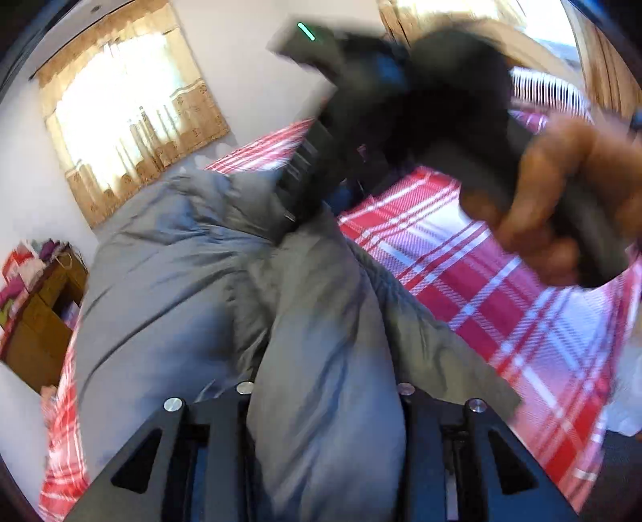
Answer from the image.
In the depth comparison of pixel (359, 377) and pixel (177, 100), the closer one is pixel (359, 377).
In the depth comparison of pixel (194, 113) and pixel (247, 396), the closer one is pixel (247, 396).
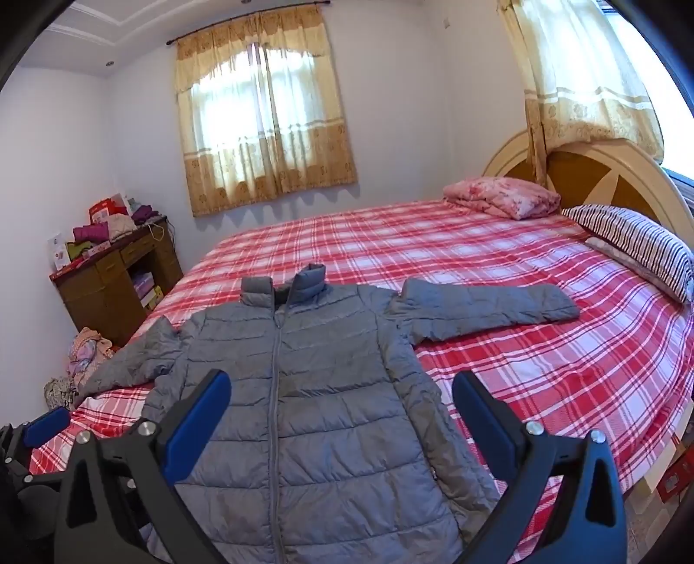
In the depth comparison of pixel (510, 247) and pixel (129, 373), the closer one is pixel (129, 373).
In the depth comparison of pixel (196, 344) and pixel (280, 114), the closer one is pixel (196, 344).
